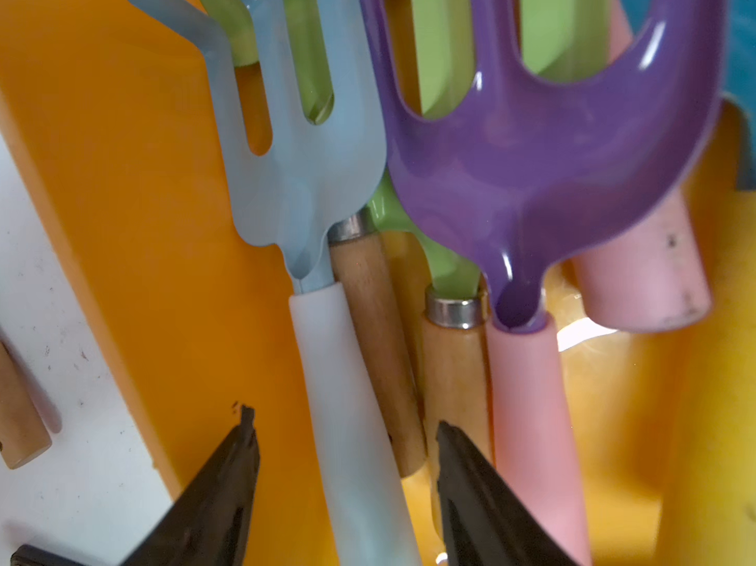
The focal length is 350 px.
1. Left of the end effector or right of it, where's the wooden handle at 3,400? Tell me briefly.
Left, no doubt.
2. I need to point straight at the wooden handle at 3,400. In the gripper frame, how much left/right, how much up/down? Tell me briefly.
Go 211 millimetres left and 88 millimetres down.
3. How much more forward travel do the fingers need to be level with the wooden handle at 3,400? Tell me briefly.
91 millimetres more.
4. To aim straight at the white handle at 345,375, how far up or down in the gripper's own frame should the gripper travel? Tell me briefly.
Should be 15 millimetres up.
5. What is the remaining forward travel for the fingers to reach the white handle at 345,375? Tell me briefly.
9 millimetres from the fingertips.
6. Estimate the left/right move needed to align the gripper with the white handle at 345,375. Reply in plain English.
1 millimetre right to line up with the white handle at 345,375.
